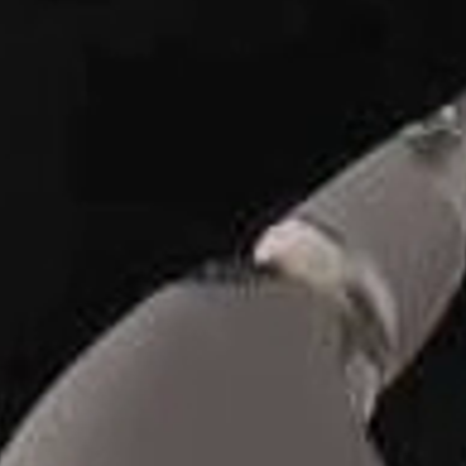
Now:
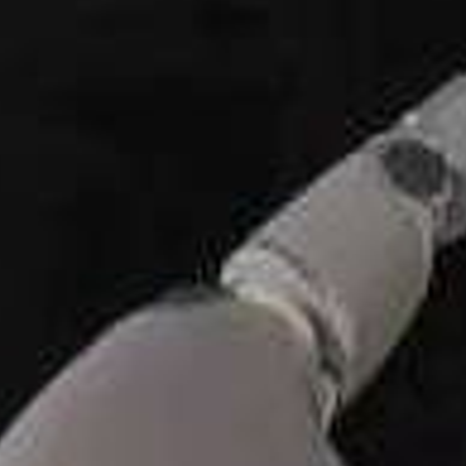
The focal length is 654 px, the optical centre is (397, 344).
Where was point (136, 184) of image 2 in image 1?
[206, 33]
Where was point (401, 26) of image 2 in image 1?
out of view
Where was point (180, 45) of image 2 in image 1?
out of view
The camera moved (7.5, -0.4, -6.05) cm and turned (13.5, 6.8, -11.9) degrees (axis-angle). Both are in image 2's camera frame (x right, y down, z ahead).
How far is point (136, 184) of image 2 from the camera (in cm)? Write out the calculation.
In image 1: (206, 33)
Lens distortion: too large to triangulate
Depth by eye ≈ 79.8 cm
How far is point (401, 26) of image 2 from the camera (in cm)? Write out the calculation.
In image 1: out of view, so can't triangulate
Depth by eye ≈ 84.6 cm
